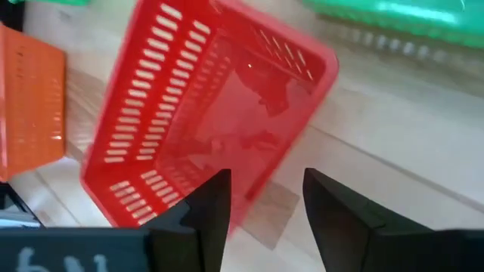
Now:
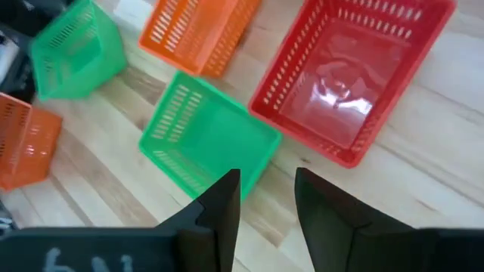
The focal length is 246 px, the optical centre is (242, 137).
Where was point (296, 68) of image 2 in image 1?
out of view
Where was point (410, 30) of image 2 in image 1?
out of view
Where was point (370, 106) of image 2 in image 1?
out of view
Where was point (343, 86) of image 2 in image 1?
out of view
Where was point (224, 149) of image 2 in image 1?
out of view
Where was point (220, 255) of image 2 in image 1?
on the gripper
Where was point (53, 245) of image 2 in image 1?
on the gripper
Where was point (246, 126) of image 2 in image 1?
out of view
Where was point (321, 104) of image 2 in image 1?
out of view
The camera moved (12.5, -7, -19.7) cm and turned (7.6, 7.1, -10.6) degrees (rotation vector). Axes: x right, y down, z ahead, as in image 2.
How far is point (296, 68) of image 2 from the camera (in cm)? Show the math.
Match in image 1: out of view, so can't triangulate
Depth ≈ 28.3 cm
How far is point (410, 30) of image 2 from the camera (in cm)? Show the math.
Match in image 1: out of view, so can't triangulate
Depth ≈ 23.9 cm
